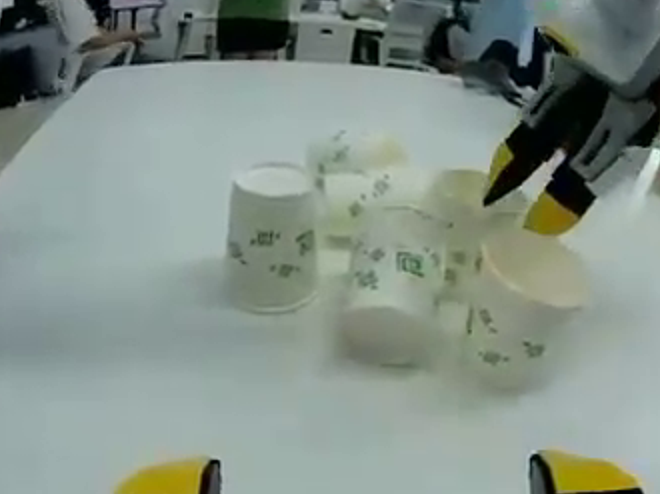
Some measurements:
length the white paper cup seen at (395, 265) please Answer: Around 10.1 centimeters.
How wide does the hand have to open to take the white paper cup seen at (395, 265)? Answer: Around 5.3 centimeters.
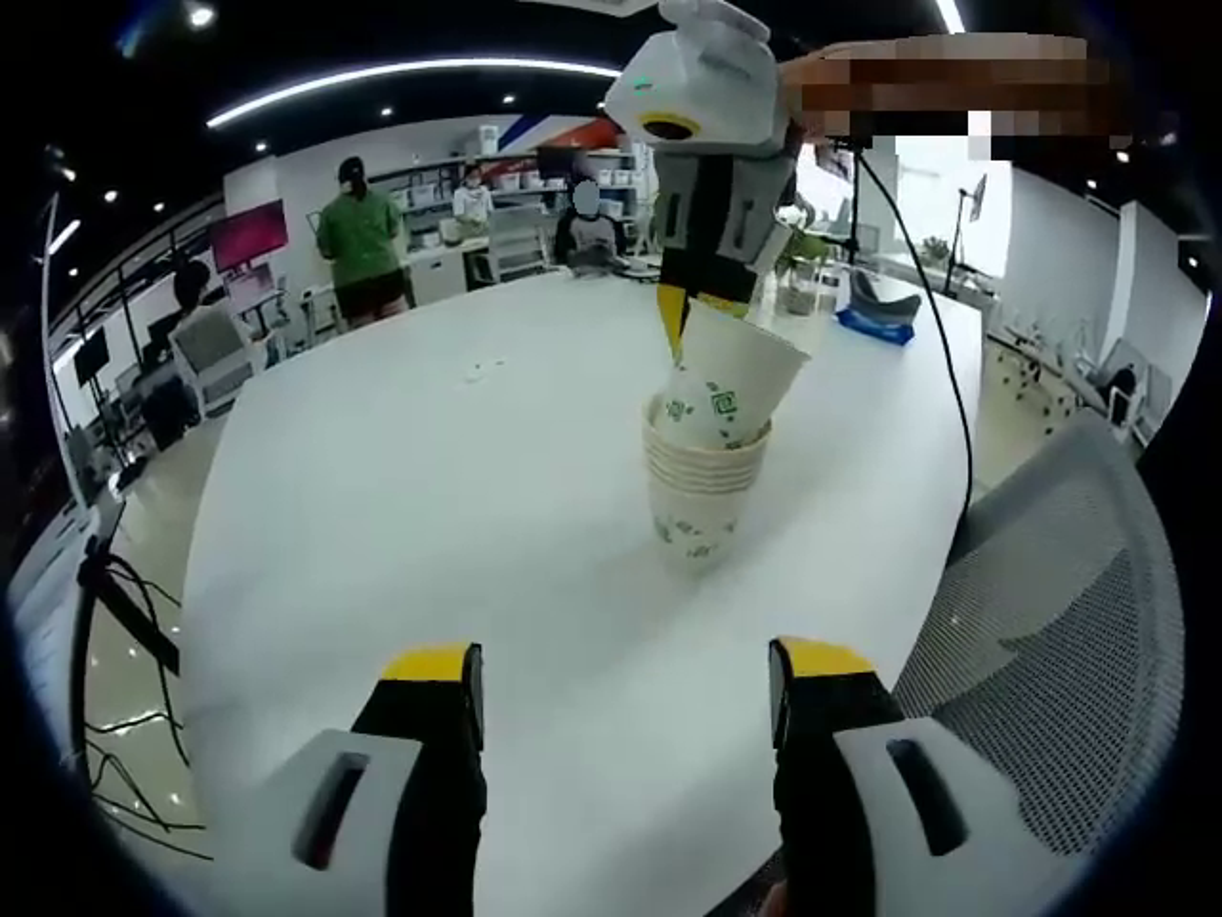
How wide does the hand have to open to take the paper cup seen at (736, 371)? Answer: Around 5.6 centimeters.
